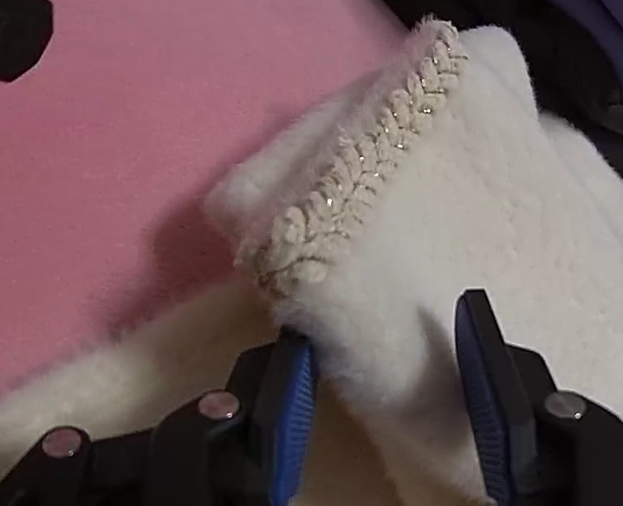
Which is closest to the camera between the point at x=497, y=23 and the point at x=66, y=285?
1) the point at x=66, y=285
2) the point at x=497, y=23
1) the point at x=66, y=285
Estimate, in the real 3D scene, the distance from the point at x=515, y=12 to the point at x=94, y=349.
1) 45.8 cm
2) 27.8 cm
2) 27.8 cm
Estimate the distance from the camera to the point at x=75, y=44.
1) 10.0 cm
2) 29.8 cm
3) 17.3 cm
3) 17.3 cm
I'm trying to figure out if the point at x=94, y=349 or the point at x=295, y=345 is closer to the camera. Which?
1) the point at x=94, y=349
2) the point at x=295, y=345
2) the point at x=295, y=345
